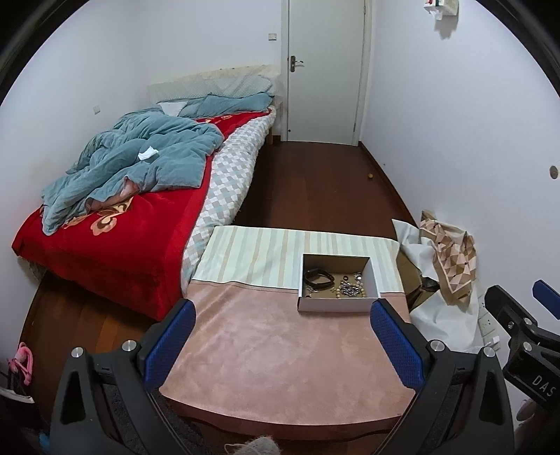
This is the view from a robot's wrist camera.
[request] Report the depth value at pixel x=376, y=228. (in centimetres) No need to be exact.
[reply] The depth is 136 cm.
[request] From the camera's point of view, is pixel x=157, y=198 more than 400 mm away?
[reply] yes
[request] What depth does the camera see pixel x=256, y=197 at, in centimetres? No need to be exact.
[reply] About 157 cm from the camera.
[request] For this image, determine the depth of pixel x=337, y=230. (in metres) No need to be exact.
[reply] 1.34 m or so.
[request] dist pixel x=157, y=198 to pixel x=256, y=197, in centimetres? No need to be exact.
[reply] 92 cm or so.
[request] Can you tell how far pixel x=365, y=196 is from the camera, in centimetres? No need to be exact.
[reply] Maybe 161 cm.
